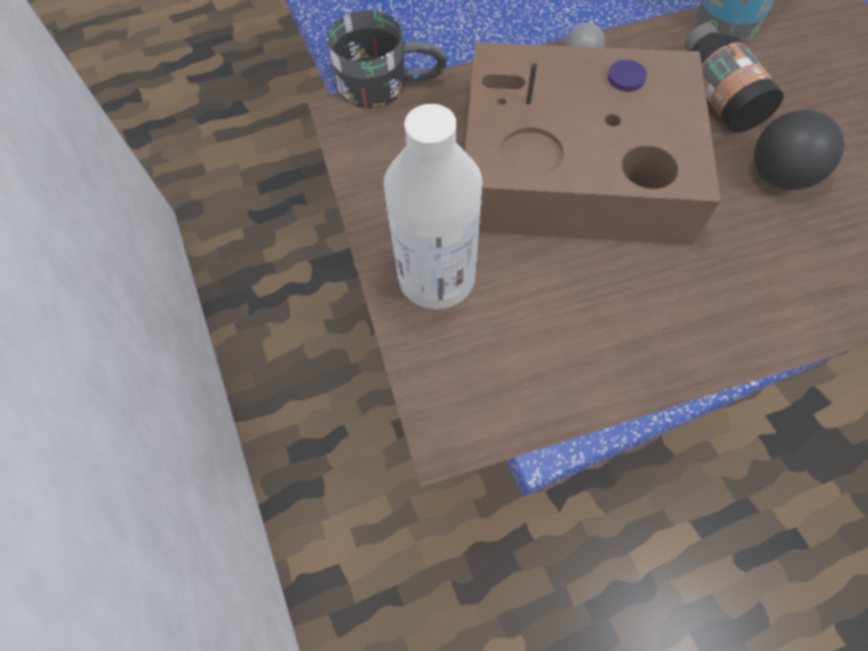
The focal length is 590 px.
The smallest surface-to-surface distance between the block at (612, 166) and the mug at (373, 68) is 2.7 cm.
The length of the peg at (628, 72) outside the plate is 0.6 cm.
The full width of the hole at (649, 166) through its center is 4.5 cm.
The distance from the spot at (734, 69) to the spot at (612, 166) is 17.8 cm.
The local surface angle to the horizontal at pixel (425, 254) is 90 degrees.
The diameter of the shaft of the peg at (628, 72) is 3.3 cm.
